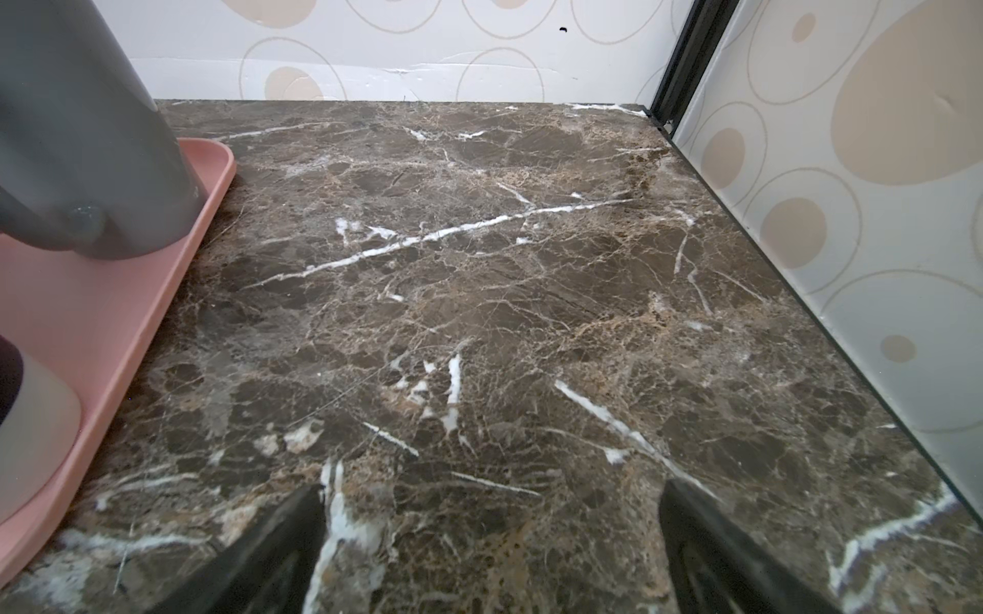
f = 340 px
How far does the pink tray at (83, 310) sit to either side of the jaws?
Left 21.2 cm
Along the approach axis only, how far from the fingertips to the pink tray?
Approximately 10.0 cm
